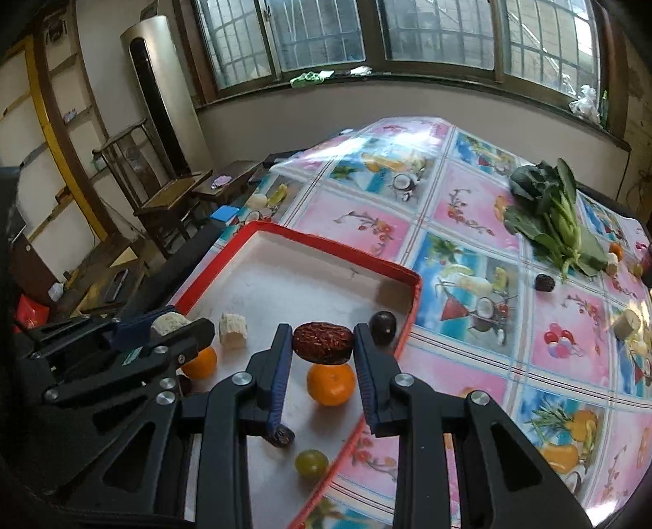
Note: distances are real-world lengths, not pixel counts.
Say how far point (231,117) is from point (156,280).
Answer:
Roughly 1523mm.
Check whether the distance from the camera to point (261,359) exceeds 200mm. Reply YES or NO.
Answer:
NO.
Of point (302,70) and point (293,273), which is a longer way from the camera?
Answer:
Point (302,70).
Tell me how far into the scene point (231,117) sits, measured from the camera.
Answer:
Roughly 1391mm.
Let me know the depth of point (461,229).
Answer:
Roughly 273mm.
i need the depth for point (156,280)
Answer:
Roughly 300mm.
Camera distance of point (347,240)?
Answer:
Roughly 279mm.
